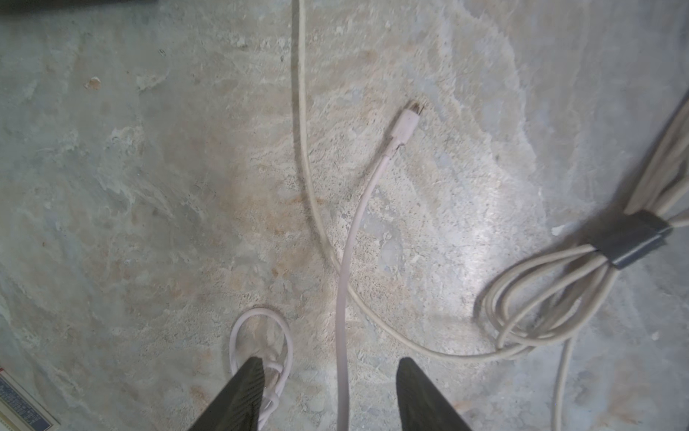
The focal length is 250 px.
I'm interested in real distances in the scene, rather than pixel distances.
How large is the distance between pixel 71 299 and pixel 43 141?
10.7 cm

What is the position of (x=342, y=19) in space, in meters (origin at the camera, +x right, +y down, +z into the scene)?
(-0.002, -0.101, 0.141)

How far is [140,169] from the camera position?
15.8 centimetres

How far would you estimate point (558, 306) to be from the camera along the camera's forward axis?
0.503ft

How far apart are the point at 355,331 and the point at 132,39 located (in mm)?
220

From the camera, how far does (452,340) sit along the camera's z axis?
0.527ft

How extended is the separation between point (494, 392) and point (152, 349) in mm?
241

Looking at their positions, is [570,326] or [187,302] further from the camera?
[187,302]

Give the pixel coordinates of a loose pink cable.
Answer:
(343, 299)

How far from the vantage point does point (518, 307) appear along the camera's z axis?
15.5 cm

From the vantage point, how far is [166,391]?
17.8 cm

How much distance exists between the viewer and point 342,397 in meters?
0.169

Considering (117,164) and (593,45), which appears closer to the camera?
(593,45)

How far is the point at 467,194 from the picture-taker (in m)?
0.149

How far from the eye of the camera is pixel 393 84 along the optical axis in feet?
0.472

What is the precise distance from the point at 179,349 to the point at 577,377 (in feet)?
0.875

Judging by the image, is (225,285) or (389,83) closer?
(389,83)

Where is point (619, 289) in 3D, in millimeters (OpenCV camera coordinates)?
(159, 40, 151)
